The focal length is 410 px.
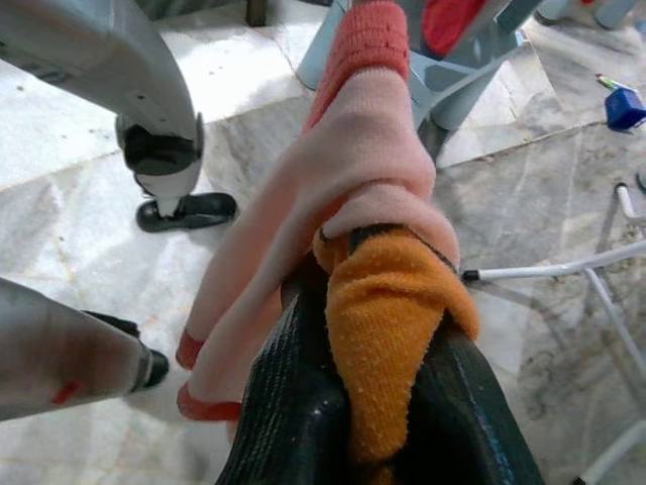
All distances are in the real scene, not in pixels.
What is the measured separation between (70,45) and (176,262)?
561 millimetres

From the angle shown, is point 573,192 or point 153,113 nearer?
point 153,113

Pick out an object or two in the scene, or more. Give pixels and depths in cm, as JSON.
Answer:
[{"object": "orange fabric", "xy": [389, 313], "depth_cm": 5.7}]

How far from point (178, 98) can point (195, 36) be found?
68.3cm

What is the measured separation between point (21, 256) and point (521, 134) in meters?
1.16

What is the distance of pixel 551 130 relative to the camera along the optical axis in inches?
43.49

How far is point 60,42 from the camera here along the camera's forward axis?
26.4 cm

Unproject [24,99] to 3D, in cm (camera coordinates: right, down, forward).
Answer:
(-60.2, -27.9, 82.3)

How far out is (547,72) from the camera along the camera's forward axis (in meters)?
1.18

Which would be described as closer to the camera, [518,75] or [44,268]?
[44,268]

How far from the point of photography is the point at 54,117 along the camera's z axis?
82.4 cm

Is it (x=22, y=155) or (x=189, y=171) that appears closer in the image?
(x=189, y=171)

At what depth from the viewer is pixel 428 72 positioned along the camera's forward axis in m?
0.70

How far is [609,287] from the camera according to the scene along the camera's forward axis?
40.03 inches

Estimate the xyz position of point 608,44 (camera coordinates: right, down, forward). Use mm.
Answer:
(877, -597, 1268)

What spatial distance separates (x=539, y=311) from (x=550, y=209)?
0.873ft

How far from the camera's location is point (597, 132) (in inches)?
44.84

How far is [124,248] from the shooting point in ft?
2.55
